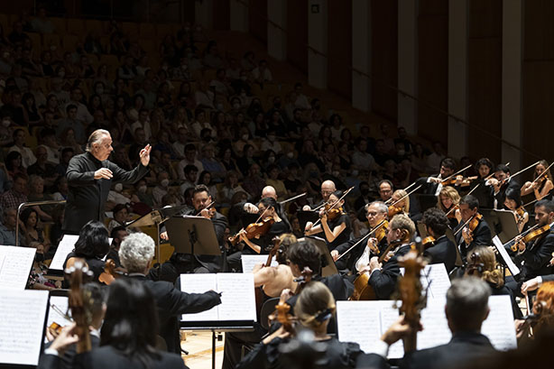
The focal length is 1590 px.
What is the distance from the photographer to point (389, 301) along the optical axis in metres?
7.49

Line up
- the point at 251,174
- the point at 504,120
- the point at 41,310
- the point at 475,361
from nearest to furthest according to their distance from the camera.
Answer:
1. the point at 475,361
2. the point at 41,310
3. the point at 251,174
4. the point at 504,120

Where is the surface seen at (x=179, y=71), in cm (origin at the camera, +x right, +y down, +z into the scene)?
(-156, -180, 2526)

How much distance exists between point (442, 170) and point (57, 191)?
14.7 ft

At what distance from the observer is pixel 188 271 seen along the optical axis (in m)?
13.1

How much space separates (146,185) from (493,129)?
837 cm

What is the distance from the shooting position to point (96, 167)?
12339mm

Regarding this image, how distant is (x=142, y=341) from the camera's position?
5.50 m

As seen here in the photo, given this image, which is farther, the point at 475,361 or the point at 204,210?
the point at 204,210

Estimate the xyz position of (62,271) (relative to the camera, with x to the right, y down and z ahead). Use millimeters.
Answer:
(-1481, 599, 10957)

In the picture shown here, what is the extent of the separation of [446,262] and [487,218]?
12.7 ft

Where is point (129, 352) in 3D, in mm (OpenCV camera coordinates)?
(-503, 573, 5410)

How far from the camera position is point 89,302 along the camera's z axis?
226 inches

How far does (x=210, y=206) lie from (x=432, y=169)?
11.5m

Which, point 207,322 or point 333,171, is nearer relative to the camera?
point 207,322

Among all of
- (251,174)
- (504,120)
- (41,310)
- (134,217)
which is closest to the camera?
(41,310)

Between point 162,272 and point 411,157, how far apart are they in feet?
41.1

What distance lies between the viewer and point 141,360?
5402 millimetres

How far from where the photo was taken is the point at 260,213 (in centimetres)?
1431

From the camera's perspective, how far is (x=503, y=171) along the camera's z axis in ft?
59.9

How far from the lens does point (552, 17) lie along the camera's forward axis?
24892mm

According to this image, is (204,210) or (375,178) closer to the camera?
(204,210)

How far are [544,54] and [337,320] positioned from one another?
18376 millimetres
